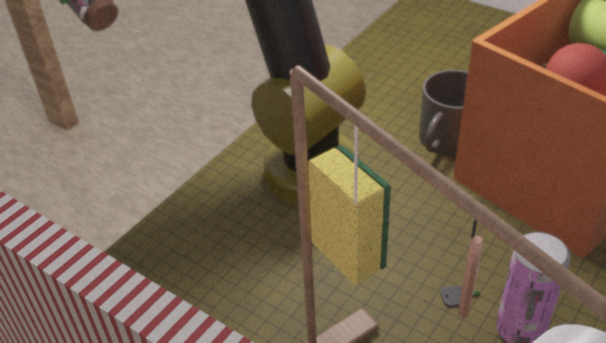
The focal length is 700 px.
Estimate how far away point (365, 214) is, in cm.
52.9
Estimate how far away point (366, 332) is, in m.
0.768
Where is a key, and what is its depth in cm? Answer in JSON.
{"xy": [453, 296], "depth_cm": 80.8}
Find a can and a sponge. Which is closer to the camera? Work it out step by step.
Can: pixel (530, 294), depth ≈ 69.3 cm
Sponge: pixel (346, 219), depth ≈ 53.9 cm
Depths: 53.9 < 69.3
Closer: sponge
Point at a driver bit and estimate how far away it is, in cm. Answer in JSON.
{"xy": [470, 276], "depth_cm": 42.6}
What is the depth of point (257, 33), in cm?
82.8
